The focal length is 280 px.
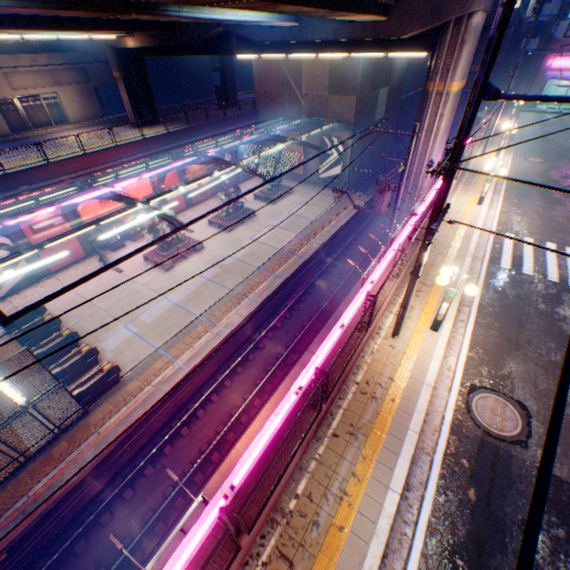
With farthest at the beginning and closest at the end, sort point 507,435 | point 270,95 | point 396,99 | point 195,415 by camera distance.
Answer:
point 396,99
point 270,95
point 195,415
point 507,435

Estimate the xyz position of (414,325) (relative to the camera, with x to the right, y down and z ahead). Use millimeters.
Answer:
(4089, 1279, 8992)

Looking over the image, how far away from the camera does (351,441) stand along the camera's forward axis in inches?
253

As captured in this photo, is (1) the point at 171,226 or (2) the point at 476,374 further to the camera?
(1) the point at 171,226

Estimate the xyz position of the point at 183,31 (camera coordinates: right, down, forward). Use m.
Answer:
(-7.82, -19.42, 21.84)

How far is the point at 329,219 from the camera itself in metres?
27.5

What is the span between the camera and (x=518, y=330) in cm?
900

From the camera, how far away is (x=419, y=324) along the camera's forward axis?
29.5 ft

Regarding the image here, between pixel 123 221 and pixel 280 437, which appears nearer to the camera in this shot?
pixel 280 437

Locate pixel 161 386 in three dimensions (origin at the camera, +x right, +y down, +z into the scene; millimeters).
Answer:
(-6168, 5099, 14250)

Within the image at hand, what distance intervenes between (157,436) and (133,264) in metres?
13.9

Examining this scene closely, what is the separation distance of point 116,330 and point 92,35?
76.7ft

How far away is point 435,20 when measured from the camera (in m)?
14.0

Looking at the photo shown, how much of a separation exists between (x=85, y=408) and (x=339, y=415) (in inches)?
488

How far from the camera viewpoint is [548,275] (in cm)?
1106

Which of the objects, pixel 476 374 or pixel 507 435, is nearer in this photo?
pixel 507 435

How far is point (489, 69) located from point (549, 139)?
31551 mm

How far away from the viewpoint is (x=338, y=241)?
26484 millimetres

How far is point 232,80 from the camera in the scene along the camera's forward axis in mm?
39688

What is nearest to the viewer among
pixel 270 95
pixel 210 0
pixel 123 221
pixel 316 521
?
pixel 316 521

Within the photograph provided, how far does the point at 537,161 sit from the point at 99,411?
32471 millimetres

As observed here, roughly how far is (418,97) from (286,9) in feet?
178

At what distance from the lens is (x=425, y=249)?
259 inches
